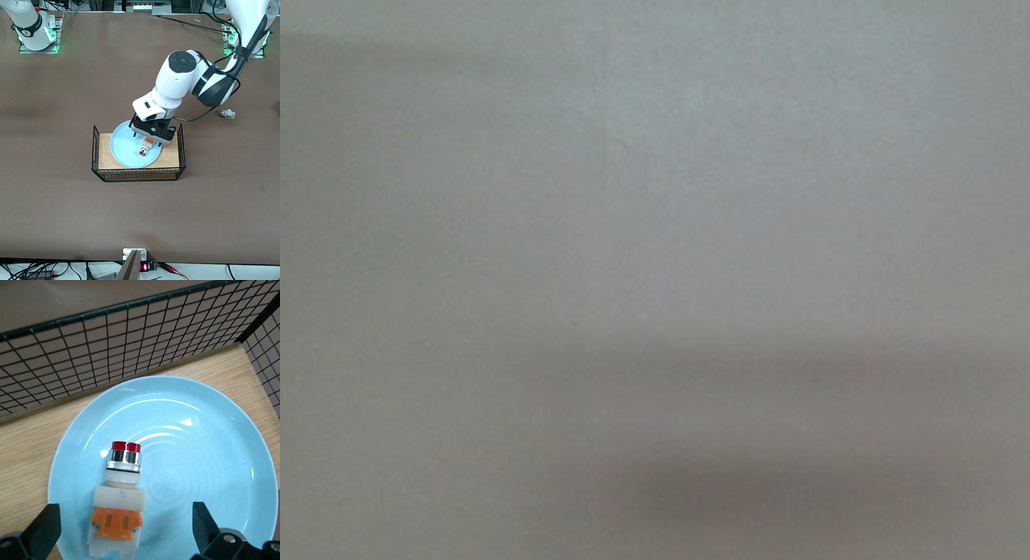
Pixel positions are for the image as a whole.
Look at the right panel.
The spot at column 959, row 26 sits 52.4cm from the camera.
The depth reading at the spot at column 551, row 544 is 58.4cm.
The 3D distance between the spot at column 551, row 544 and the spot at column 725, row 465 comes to 13.6cm.
